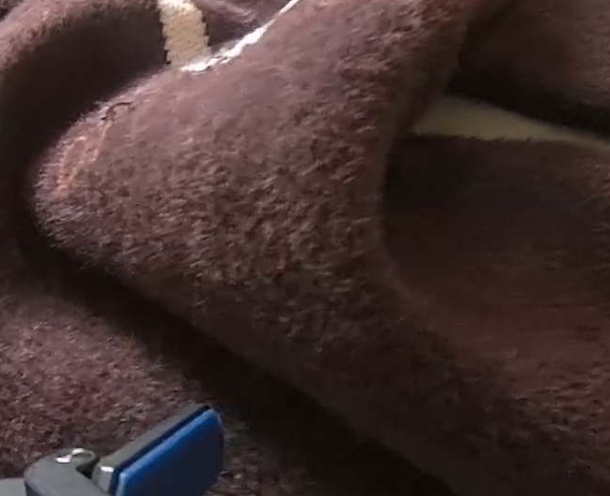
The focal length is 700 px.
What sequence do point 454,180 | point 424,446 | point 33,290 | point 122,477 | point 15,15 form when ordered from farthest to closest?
point 15,15, point 454,180, point 33,290, point 424,446, point 122,477

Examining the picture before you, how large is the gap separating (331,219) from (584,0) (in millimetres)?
281

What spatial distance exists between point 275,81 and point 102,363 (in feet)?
0.345

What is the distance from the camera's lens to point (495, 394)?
6.60 inches

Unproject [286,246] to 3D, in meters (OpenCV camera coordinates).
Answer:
(-0.005, 0.000, 0.178)

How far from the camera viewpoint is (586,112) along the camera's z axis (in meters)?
0.316

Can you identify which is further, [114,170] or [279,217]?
[114,170]

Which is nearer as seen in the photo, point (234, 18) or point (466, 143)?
point (466, 143)

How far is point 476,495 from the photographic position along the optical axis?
0.174 metres

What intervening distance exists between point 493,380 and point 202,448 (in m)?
0.078

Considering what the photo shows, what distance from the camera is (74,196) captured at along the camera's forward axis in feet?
0.806

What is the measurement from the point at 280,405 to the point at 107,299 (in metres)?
0.078

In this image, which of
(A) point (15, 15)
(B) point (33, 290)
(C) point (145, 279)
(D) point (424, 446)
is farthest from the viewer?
(A) point (15, 15)

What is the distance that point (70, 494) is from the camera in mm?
84

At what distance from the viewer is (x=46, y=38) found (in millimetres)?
303

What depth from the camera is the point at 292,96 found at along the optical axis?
19.8 cm

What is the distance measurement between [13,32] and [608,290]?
29.0 cm

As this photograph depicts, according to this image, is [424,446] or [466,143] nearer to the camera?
[424,446]

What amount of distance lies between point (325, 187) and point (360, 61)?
46 mm

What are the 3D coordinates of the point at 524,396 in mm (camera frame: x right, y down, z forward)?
(56, 39, 170)

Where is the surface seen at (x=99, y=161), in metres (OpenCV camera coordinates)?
(-0.076, -0.031, 0.245)

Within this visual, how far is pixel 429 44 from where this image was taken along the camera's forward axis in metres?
0.213

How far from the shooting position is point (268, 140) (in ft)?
0.638
